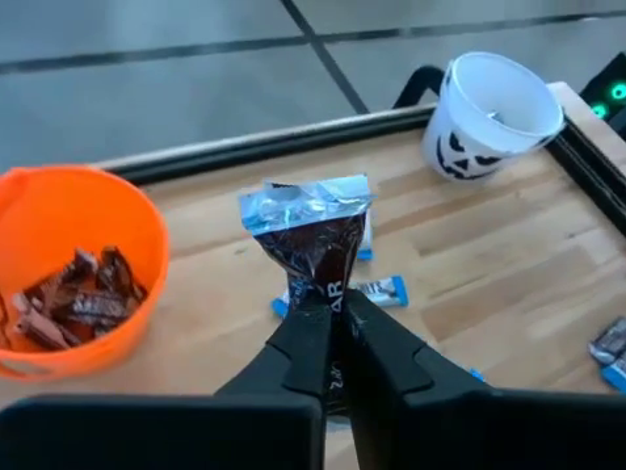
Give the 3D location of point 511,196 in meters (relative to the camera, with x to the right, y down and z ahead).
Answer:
(0.276, -0.054, 0.603)

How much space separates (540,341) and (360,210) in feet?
1.54

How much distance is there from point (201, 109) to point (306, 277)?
176.6cm

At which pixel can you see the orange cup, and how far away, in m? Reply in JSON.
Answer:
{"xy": [46, 263], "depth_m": 0.354}

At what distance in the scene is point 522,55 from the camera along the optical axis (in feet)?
8.73

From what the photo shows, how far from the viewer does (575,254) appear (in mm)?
575

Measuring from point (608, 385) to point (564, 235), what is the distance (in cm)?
20.1

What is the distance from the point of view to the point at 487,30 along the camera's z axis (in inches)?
107.11

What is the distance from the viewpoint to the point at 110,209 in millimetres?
334

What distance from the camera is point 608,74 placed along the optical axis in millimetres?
1875

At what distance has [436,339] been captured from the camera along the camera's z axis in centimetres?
45.0

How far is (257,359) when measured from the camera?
6.9 cm

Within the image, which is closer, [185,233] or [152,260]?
[152,260]

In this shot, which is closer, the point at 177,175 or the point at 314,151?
the point at 177,175

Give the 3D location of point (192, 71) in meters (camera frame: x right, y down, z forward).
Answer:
(-0.527, -0.711, 1.828)

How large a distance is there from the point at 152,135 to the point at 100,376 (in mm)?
1408

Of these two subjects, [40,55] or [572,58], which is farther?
[572,58]

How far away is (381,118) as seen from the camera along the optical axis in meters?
0.60
